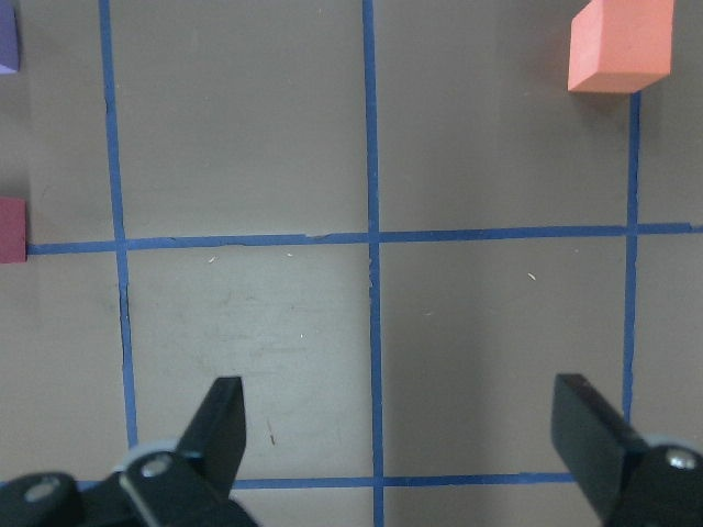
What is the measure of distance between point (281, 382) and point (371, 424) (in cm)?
9.6

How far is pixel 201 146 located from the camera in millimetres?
483

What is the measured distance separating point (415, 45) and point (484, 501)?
438 millimetres

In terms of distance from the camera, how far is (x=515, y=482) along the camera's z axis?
1.603 ft

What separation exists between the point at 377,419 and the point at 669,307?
0.297 metres

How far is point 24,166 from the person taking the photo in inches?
19.16

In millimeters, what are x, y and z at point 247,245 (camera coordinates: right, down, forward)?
(-102, -19, 486)

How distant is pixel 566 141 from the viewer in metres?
0.479

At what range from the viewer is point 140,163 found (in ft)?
1.590

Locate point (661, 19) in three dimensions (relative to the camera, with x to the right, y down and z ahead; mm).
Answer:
(250, -201, 412)

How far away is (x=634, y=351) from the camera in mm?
484

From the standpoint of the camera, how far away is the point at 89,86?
0.482 meters

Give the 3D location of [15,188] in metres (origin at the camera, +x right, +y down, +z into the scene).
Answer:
(-0.325, -0.074, 0.488)

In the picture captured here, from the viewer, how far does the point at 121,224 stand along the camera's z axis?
48.7 centimetres

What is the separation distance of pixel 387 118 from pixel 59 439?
44.5cm

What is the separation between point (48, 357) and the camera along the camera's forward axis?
494 millimetres

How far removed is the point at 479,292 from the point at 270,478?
0.270m

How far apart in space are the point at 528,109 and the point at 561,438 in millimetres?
410
